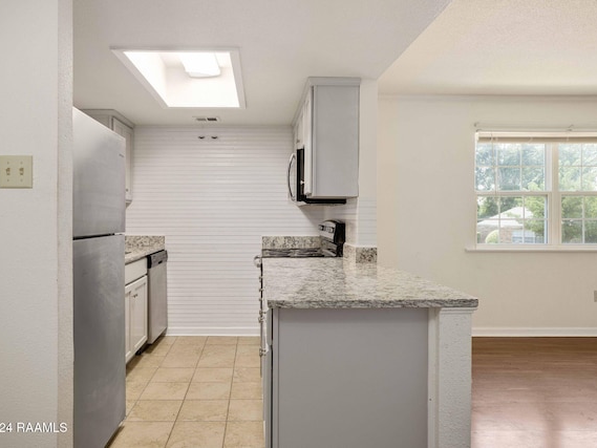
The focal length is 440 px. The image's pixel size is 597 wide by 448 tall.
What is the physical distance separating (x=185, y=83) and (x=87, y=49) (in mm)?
1132

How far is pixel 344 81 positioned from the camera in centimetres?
296

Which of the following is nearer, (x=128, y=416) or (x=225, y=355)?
(x=128, y=416)

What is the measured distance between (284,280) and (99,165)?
1.05 m

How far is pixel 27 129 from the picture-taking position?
5.08 feet

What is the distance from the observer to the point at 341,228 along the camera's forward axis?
3428mm

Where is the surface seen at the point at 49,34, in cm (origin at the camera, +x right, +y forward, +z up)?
(-87, 155, 66)

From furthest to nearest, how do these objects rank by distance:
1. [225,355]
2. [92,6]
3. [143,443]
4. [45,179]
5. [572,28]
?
[225,355] > [572,28] > [143,443] > [92,6] > [45,179]

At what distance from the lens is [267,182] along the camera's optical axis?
179 inches

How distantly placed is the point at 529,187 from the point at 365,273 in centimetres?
280

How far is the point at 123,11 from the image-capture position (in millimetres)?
2013

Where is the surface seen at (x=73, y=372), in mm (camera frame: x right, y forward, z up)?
(-927, 1833, -616)

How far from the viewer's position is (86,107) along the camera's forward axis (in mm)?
3817

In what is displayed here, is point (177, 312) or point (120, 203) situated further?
point (177, 312)

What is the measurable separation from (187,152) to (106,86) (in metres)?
1.40

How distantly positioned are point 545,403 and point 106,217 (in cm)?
290

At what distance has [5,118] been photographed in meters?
1.55

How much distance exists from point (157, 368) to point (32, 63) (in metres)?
2.63

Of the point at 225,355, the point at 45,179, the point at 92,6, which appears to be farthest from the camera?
the point at 225,355

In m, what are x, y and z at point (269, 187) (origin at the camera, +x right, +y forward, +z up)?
(-0.30, 4.54, 0.38)

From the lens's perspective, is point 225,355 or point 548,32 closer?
point 548,32

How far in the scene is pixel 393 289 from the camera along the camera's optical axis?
1948mm

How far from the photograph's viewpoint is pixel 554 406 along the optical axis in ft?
9.08
